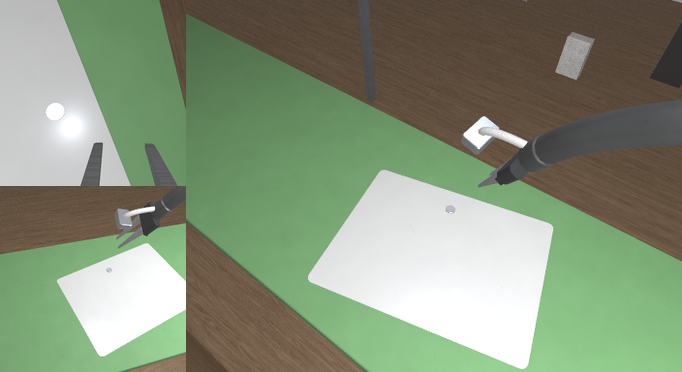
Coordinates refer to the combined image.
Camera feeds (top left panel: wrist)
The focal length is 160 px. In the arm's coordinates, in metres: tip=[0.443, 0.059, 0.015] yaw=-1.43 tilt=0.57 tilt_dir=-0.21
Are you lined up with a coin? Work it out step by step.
Coin: at (55, 111)
Spot straight below the gripper: (105, 139)
Error right in the picture ≈ -0.060 m
Error up in the picture ≈ 0.031 m
Picture right, in the arm's axes = (cos(yaw), sin(yaw)) = (cos(-1.43), sin(-1.43)) = (0.140, -0.990)
Picture up, in the arm's axes = (-sin(yaw), cos(yaw)) = (0.990, 0.140)
Move = error right × picture right + error up × picture up = -0.060 × (0.140, -0.990) + 0.031 × (0.990, 0.140) = (0.022, 0.064) m
New position = tip + move = (0.443, 0.059) + (0.022, 0.064) = (0.465, 0.123) m
Distance to move = √(0.022² + 0.064²) = 0.068 m
Lined up (within 0.02 m)? 0.068 ≥ 0.02, so no
